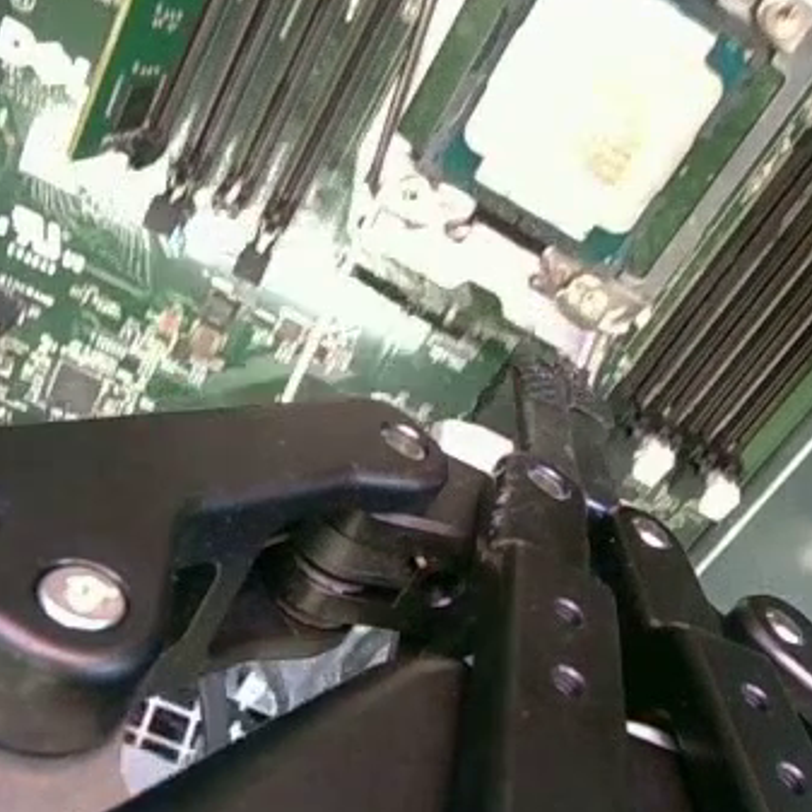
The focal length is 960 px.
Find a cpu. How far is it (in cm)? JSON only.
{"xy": [598, 97], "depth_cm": 19.5}
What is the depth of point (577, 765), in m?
0.073
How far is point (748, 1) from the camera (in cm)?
19.0
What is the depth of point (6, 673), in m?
0.064
